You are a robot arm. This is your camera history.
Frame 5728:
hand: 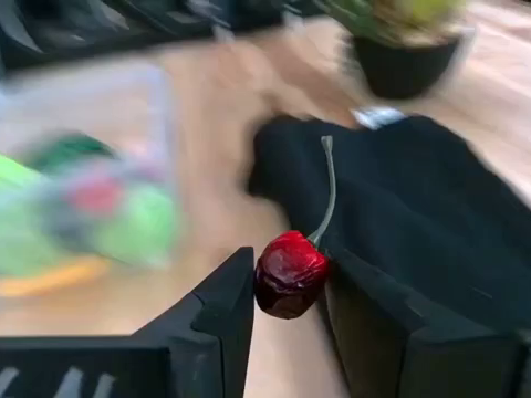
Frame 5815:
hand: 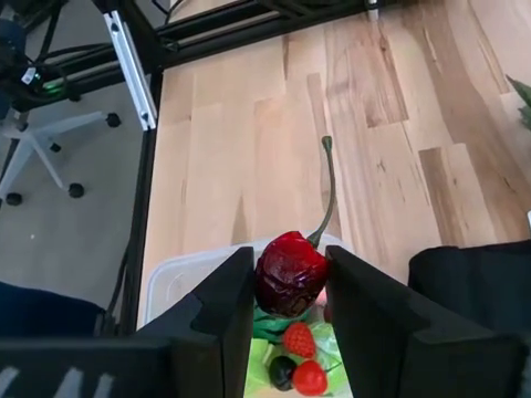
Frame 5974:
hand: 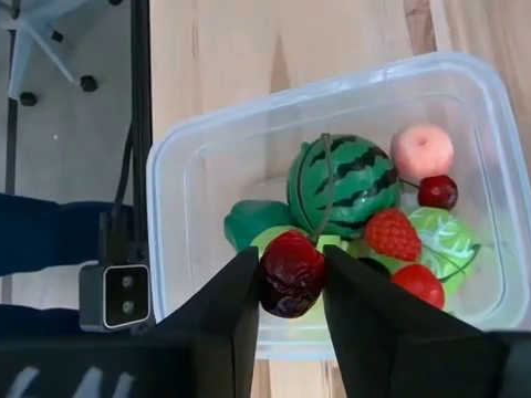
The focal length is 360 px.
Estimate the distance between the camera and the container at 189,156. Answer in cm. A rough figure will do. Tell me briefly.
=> 21 centimeters or so.
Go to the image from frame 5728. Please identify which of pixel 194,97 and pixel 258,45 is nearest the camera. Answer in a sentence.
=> Pixel 194,97 is the nearer one.
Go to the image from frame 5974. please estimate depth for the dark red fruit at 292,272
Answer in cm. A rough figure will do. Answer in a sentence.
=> I'd say 10 centimeters.
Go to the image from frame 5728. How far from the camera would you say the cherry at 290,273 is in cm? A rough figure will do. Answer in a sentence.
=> It's about 9 centimeters away.
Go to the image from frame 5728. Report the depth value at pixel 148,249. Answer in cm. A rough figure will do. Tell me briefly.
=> Looks like 20 centimeters.
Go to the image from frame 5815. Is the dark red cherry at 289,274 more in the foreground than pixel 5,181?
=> Yep
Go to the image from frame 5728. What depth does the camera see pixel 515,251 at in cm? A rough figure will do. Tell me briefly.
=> Close to 18 centimeters.
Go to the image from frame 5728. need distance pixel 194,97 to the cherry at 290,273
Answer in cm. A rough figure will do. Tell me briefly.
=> Approximately 33 centimeters.
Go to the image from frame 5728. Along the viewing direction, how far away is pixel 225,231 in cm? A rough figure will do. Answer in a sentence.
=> Pixel 225,231 sits about 23 centimeters away.
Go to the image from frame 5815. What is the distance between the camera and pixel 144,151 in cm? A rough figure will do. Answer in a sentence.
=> That's 48 centimeters.
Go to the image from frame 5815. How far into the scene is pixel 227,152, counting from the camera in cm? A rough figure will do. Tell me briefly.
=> Depth: 44 centimeters.
